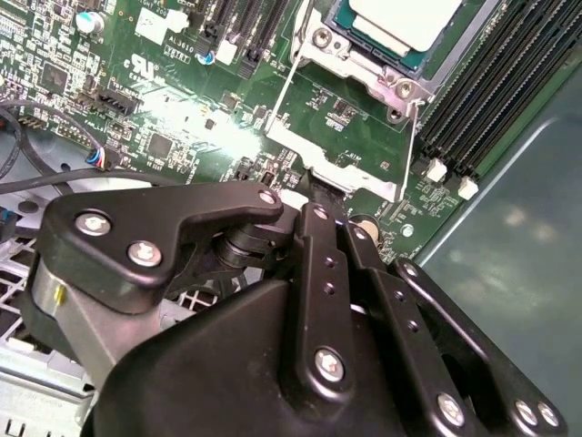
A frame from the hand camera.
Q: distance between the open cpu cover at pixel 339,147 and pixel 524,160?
The estimated distance from pixel 524,160 to the open cpu cover at pixel 339,147 is 92 mm.
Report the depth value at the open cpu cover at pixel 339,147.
The z-distance from the camera to the open cpu cover at pixel 339,147 is 191 mm.
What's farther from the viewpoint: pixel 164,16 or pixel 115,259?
Between pixel 115,259 and pixel 164,16, the one that lies farther from the camera is pixel 164,16.
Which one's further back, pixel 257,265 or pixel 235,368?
Ranking pixel 257,265 and pixel 235,368 by depth, the farther comes out as pixel 257,265.
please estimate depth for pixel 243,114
The camera is separated from pixel 243,114 by 184 mm.
